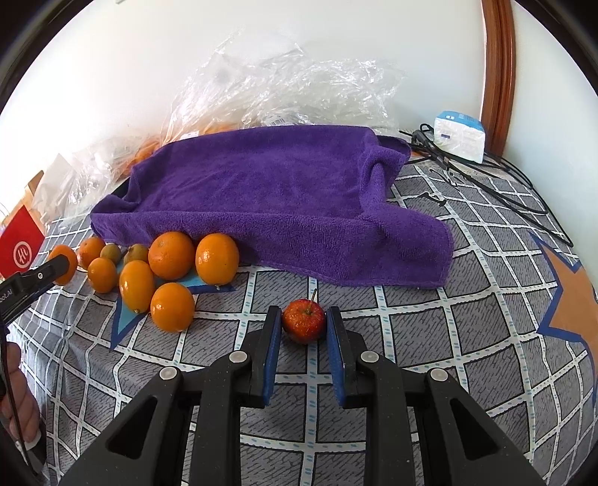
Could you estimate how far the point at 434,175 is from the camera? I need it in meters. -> The range from the camera to the point at 434,175 is 0.230 meters.
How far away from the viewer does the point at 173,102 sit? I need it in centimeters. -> The range from the camera to the point at 173,102 is 33.1 centimeters.
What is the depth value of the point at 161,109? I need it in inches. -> The point at 161,109 has a depth from the camera of 14.8 inches.
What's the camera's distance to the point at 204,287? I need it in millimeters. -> Looking through the camera, the point at 204,287 is about 156 millimeters away.
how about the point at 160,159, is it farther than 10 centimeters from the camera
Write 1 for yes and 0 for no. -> 1
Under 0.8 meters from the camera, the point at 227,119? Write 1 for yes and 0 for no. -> 1
